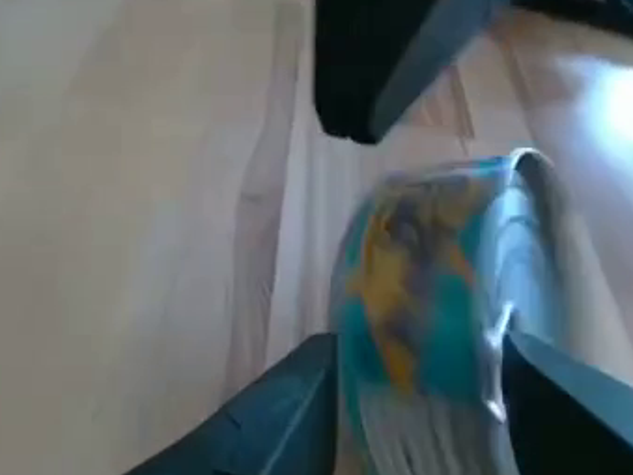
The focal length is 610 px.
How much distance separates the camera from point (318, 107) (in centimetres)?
8.7

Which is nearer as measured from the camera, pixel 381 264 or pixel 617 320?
pixel 381 264

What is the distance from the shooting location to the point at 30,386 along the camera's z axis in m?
0.158

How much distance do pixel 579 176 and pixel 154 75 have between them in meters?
0.202

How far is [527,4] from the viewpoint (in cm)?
42.5

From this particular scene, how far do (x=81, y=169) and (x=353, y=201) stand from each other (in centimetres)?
9.7

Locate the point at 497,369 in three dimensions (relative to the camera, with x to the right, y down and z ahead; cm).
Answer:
(3.2, 2.3, 10.3)

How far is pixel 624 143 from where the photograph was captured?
1.048 feet

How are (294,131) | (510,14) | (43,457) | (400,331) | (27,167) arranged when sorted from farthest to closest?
1. (510,14)
2. (294,131)
3. (27,167)
4. (43,457)
5. (400,331)

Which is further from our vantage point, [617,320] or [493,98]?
[493,98]

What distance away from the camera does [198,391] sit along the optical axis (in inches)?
6.52

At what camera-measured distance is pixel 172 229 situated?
0.675 feet

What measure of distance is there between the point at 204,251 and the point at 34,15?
6.11 inches

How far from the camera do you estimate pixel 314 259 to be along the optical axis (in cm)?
20.9

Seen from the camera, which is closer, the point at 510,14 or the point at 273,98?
the point at 273,98

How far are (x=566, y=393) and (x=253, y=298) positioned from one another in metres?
0.127

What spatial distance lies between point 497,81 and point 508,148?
68mm

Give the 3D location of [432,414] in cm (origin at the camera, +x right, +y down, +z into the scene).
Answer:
(2.1, 3.2, 10.7)

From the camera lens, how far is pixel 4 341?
0.165 m

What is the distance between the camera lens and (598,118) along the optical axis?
0.332 meters

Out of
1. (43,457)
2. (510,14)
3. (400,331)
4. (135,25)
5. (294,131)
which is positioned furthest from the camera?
(510,14)

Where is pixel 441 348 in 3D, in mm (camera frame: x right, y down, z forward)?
(22, 20, 105)

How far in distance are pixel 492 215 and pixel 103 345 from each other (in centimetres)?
11.3
